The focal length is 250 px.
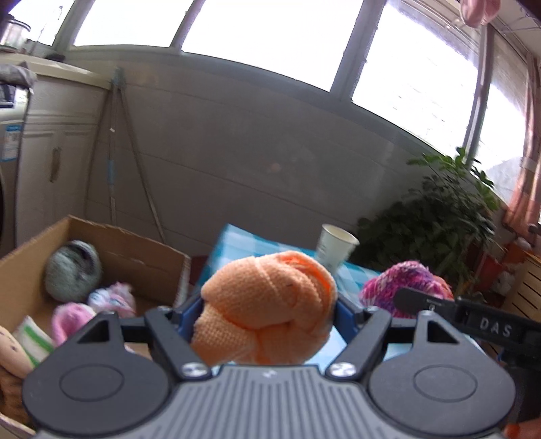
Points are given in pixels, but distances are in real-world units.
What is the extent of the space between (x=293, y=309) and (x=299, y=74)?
102.2 cm

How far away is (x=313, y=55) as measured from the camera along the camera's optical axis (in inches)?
32.58

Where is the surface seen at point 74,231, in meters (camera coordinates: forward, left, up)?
(0.295, 0.292, 0.007)

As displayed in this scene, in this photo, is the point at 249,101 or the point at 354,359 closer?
the point at 354,359

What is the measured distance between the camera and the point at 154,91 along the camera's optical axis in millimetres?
839

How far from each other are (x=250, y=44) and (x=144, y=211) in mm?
836

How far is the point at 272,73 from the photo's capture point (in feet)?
2.74

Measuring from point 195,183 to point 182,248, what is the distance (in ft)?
0.94

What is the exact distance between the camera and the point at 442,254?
738 mm

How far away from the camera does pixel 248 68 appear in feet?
2.71

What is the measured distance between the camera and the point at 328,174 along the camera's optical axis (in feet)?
3.14

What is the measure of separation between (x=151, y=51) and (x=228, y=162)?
63.5 centimetres

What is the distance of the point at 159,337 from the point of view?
2.85 inches

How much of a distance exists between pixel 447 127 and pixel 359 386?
130.2 centimetres

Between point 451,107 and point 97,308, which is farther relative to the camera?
point 451,107

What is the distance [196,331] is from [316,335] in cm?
5.4

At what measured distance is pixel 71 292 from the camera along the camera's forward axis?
0.25 metres

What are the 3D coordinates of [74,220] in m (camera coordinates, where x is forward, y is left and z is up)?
(0.296, 0.292, 0.024)

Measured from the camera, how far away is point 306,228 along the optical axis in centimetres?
102.6

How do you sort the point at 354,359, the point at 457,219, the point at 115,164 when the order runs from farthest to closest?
1. the point at 115,164
2. the point at 457,219
3. the point at 354,359

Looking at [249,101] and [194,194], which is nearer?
[249,101]

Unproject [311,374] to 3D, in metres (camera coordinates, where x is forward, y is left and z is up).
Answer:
(0.057, -0.011, -0.035)

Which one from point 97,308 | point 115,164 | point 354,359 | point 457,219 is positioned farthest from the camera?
point 115,164
